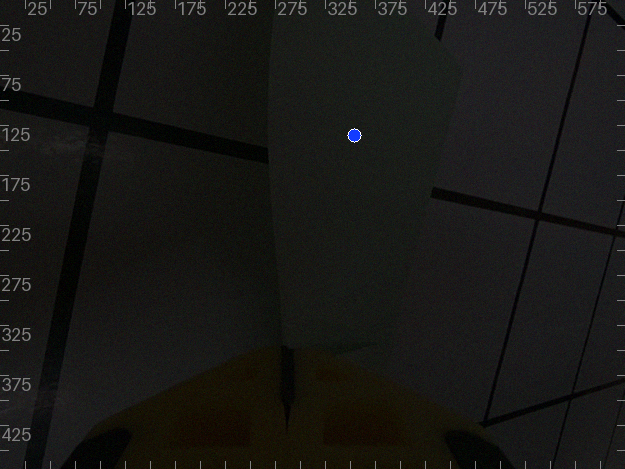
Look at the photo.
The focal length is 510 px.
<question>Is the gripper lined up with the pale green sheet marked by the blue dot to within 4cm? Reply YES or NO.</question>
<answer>YES</answer>
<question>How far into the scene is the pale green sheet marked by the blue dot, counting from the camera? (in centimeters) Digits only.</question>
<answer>14.8</answer>
